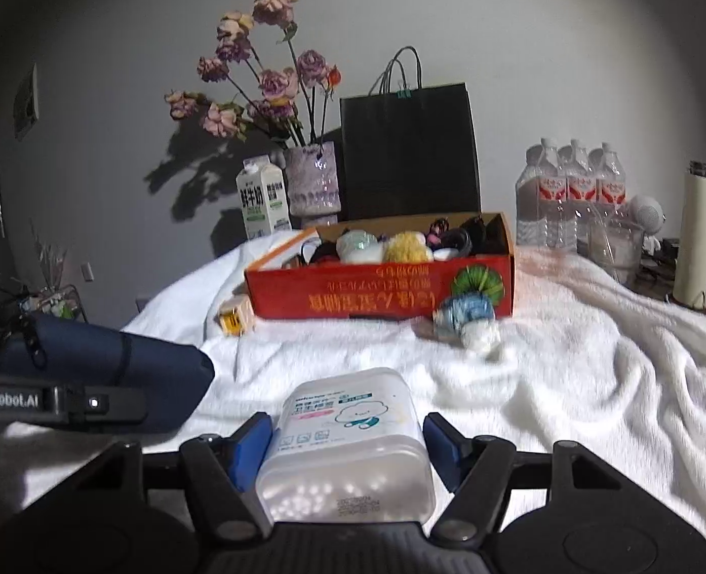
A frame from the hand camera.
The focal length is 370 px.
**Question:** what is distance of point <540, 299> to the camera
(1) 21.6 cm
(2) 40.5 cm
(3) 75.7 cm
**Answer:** (2)

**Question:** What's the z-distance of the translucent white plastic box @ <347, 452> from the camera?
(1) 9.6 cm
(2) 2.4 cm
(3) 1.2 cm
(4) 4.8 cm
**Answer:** (1)

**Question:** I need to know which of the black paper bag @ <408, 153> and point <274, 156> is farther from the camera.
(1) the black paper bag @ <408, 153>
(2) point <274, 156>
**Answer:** (2)

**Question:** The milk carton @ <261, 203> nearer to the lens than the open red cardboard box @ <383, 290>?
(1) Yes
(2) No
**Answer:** (2)

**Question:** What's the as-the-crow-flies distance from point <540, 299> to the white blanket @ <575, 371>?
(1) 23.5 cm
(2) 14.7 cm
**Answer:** (2)

